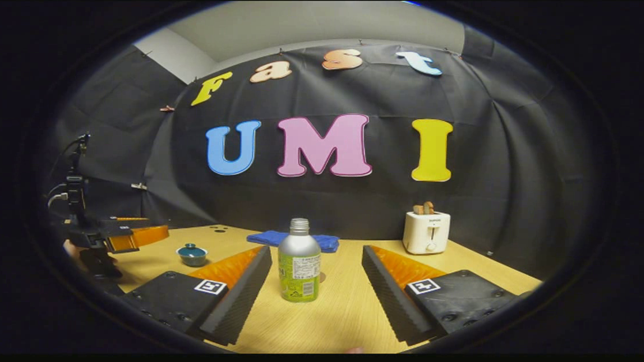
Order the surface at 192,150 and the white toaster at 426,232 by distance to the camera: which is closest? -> the white toaster at 426,232
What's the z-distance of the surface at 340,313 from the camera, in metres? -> 0.205 metres
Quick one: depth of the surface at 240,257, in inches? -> 4.5 inches
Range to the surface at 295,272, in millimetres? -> 232 millimetres
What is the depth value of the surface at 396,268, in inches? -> 3.8 inches
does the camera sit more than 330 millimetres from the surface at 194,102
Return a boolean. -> true
